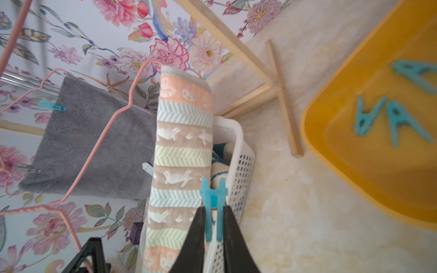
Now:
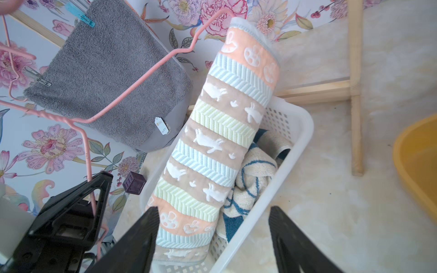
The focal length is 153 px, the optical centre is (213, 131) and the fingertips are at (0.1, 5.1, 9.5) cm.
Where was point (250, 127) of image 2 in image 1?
[207, 148]
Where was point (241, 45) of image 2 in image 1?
[178, 89]
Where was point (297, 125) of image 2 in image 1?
[234, 135]
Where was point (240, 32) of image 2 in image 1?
[173, 78]
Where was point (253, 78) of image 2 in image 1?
[196, 110]
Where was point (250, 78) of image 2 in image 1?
[193, 111]
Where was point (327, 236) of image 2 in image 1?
[293, 219]
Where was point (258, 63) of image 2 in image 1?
[195, 97]
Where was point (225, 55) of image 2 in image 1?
[167, 100]
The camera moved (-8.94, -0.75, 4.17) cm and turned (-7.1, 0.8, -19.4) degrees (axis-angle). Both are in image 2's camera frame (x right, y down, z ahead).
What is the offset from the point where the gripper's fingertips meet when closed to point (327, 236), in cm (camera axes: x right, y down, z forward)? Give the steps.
Match in image 1: (293, 219)
Lens distortion: small
Corrected for the turn = (293, 219) rotated by (7.1, -0.8, 19.4) degrees = (257, 214)
Shift in x = 257 - 327 = -70 px
Pixels from centre = 257 - 213 = 44 px
Depth = (focal length × move right - pixels from centre × move ahead) / shift = (153 × (-8.94) - 44 × 4.17) / (-70) = (-1367.82 - 183.48) / (-70) = -1551.3 / (-70) = 22.2 cm
Right of the camera ≈ 16.7 cm
Down from the camera ≈ 14.3 cm
From the fingertips = (right, down, depth) - fingertips = (16.7, 14.3, 22.2) - (0.1, 5.1, 9.5) = (16.6, 9.2, 12.7) cm
Between the fingers? no
